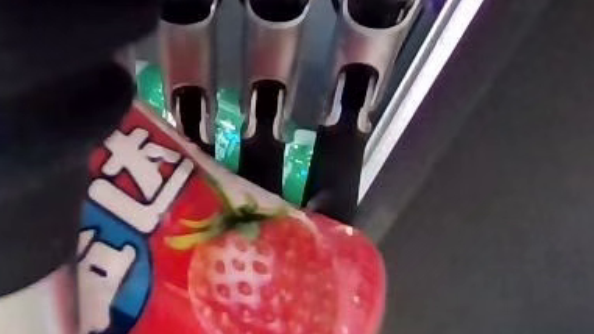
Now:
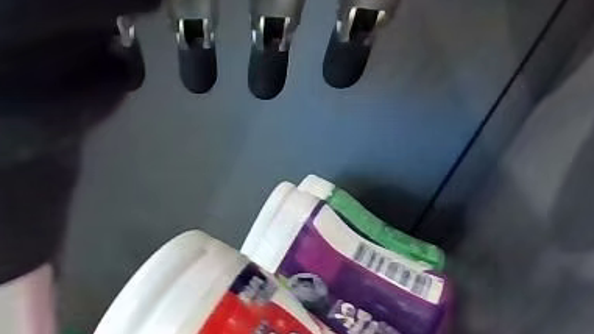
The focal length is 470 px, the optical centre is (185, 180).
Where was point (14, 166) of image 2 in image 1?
on the gripper
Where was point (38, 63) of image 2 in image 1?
on the gripper
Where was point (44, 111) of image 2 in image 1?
on the gripper
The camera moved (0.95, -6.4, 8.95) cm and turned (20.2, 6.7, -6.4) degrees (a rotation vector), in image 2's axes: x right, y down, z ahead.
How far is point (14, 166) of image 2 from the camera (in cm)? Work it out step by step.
In image 1: it moves with the camera, so can't triangulate
Estimated depth ≈ 5.7 cm
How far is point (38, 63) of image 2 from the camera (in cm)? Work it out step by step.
In image 1: it moves with the camera, so can't triangulate
Estimated depth ≈ 5.2 cm
